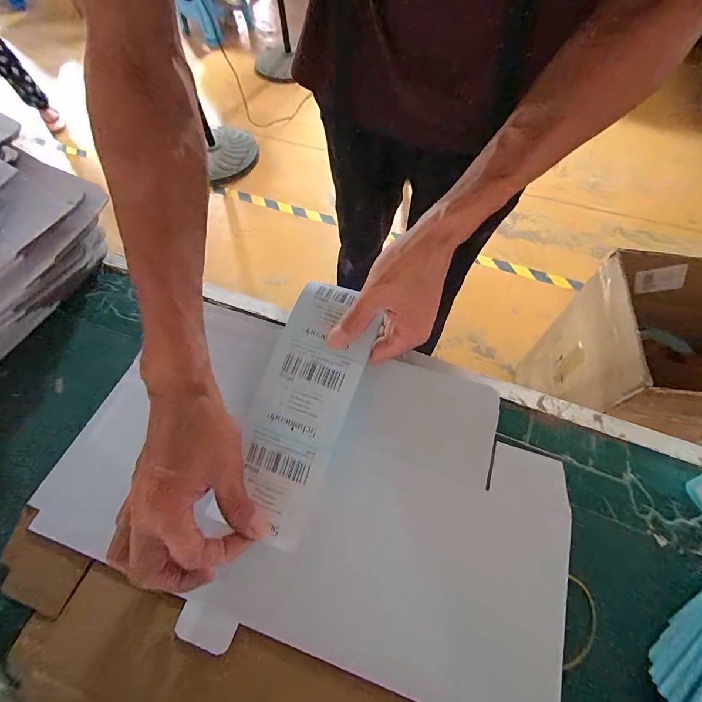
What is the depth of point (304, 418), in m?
0.32
